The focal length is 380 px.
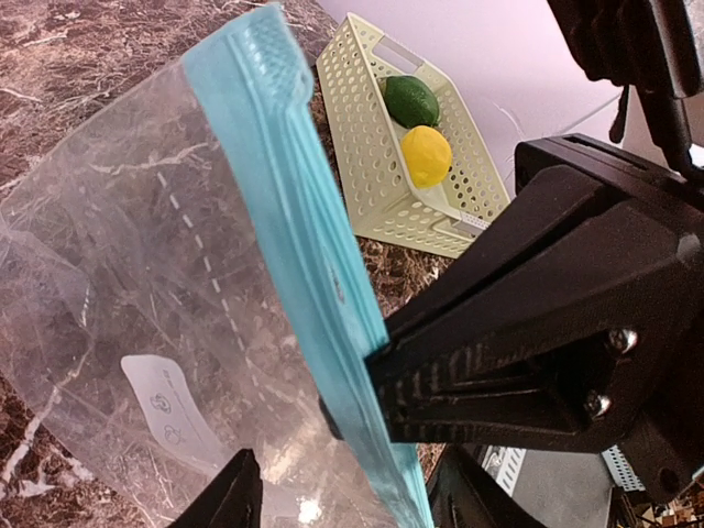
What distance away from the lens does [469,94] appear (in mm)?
584

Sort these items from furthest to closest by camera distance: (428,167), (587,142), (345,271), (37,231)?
1. (428,167)
2. (37,231)
3. (587,142)
4. (345,271)

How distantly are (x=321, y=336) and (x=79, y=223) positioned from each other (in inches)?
8.12

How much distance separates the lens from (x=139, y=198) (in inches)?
8.89

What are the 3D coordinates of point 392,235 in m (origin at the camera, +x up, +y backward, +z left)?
(0.028, -0.350, -0.046)

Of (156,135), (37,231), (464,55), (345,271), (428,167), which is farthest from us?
(464,55)

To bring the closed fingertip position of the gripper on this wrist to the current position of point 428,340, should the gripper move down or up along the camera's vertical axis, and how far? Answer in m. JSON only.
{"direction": "up", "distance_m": 0.040}

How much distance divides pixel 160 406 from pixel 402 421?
0.537 feet

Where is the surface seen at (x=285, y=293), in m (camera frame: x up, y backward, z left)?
(-0.005, -0.062, 0.009)

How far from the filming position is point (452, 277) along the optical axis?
0.248ft

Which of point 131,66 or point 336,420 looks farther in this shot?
point 131,66

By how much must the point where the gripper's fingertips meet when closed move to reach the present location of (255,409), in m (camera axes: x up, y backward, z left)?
(-0.036, -0.128, 0.057)

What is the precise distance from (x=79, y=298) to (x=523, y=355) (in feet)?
0.708

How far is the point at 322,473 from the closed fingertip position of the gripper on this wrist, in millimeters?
160

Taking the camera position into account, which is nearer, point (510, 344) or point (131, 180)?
point (510, 344)

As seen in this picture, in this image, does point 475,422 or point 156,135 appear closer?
point 475,422

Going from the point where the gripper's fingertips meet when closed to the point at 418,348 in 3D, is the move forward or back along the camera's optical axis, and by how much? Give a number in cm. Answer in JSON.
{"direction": "back", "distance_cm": 2.4}

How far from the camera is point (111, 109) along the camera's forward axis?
23.6 cm

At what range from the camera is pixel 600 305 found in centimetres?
5.4

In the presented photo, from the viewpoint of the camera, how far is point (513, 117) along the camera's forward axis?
563 mm

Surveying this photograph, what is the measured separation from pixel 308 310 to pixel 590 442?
0.258 ft

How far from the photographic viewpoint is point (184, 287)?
22.4cm

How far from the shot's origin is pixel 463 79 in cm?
57.7

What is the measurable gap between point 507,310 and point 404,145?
386 millimetres

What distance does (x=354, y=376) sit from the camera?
69mm

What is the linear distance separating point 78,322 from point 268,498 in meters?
0.152

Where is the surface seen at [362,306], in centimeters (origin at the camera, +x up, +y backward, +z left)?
(-0.7, -6.5, -0.3)
